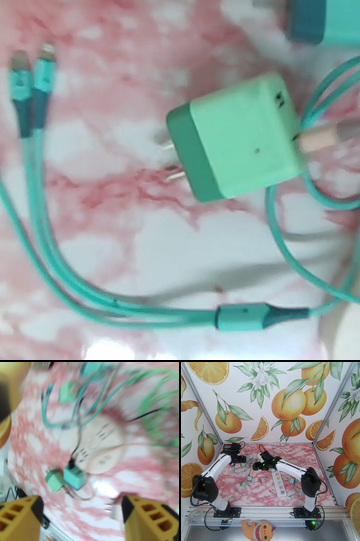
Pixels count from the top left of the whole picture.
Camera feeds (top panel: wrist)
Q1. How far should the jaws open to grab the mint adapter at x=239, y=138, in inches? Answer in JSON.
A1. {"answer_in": 1.9}

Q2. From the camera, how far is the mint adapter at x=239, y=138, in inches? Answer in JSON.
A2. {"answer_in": 7.5}

